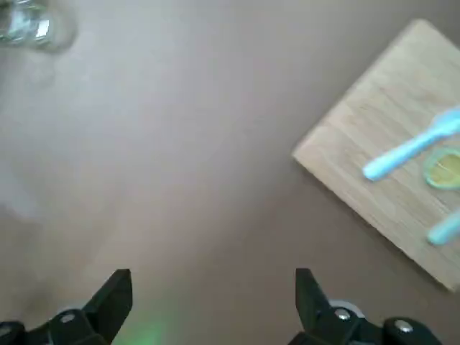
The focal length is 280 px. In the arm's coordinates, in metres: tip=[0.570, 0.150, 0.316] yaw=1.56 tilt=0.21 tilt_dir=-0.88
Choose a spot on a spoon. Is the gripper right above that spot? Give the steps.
Spoon: pixel (444, 126)
Going straight down, the gripper lands at: (256, 161)
Offset right in the picture ≈ 0.251 m
Offset up in the picture ≈ 0.060 m
Picture right, in the arm's axes = (cos(yaw), sin(yaw)) = (cos(1.56), sin(1.56)) = (0.011, 1.000)
Picture up, in the arm's axes = (-sin(yaw), cos(yaw)) = (-1.000, 0.011)
Move = offset right · picture right + offset up · picture up = 0.251 · (0.011, 1.000) + 0.060 · (-1.000, 0.011) = (-0.057, 0.252) m
New position = tip + move = (0.570, 0.150) + (-0.057, 0.252) = (0.513, 0.402) m
Length of the move = √((-0.057)² + 0.252²) = 0.258 m
Lined up (within 0.02 m)? 0.258 ≥ 0.02, so no
